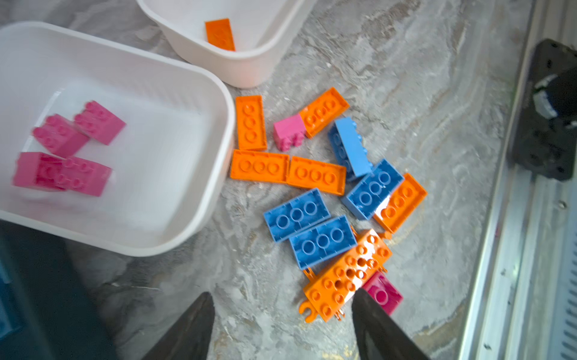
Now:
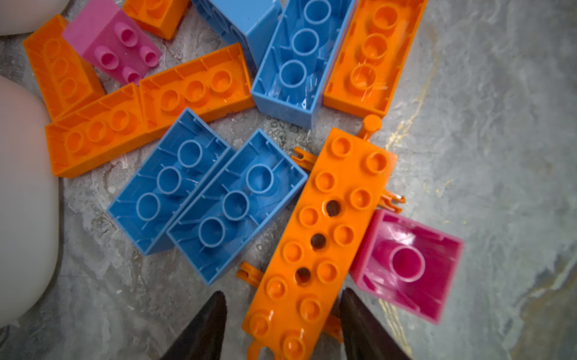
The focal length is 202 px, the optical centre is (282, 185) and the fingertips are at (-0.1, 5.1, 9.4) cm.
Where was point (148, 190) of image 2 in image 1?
[285, 214]
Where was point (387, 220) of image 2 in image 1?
[378, 277]
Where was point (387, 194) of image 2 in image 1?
[381, 266]
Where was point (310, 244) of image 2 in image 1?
[346, 272]
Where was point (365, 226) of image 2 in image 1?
[370, 275]
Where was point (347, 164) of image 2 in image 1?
[373, 247]
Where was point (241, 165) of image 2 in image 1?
[331, 225]
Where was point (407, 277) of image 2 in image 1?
[379, 302]
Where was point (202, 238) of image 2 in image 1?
[303, 248]
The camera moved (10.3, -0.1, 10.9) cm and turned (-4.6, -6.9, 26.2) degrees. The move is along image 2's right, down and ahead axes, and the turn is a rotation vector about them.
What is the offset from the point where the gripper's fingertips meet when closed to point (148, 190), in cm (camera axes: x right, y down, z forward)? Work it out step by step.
In image 1: (285, 214)
Lens distortion: small
Without the rotation = (285, 214) rotated by (4.6, 6.9, -26.2) degrees = (318, 189)
Shift in x = 318 - 148 = 170 px
Pixels from centre = 318 - 282 = 36 px
Depth = (focal length · move right - pixels from centre · move ahead) / shift = (202 · 10.3 - 36 · 10.9) / 170 = (2080.6 - 392.4) / 170 = 1688.2 / 170 = 9.9 cm
Right of the camera = (x - centre x) · depth / focal length = (148 - 282) · 9.9 / 202 = -6.6 cm
Down from the camera = (y - centre y) · depth / focal length = (190 - 185) · 9.9 / 202 = 0.2 cm
Offset = (right, down, depth) - fingertips = (-6.6, 0.2, 9.9) - (-0.1, 5.1, 9.4) = (-6.5, -4.9, 0.5) cm
Would closing now pinch that exact spot? no
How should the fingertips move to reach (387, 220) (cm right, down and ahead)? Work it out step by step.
In image 1: (378, 277)
Lens distortion: small, but non-square pixels can throw off triangulation
Depth ≈ 9.2 cm
Right of the camera = (x - centre x) · depth / focal length = (387 - 282) · 9.2 / 202 = 4.8 cm
Down from the camera = (y - centre y) · depth / focal length = (220 - 185) · 9.2 / 202 = 1.6 cm
Offset = (right, down, depth) - fingertips = (4.8, 1.6, 9.2) - (-0.1, 5.1, 9.4) = (4.9, -3.5, -0.2) cm
Would closing now pinch that exact spot? no
